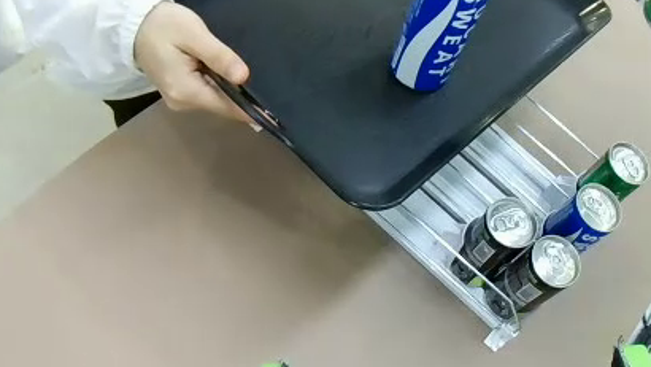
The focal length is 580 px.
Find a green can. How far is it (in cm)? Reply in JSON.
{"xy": [623, 169], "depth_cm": 56.7}
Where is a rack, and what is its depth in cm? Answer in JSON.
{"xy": [527, 158], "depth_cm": 71.5}
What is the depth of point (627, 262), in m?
0.697
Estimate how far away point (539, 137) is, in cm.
74.4
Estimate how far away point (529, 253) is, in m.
0.521
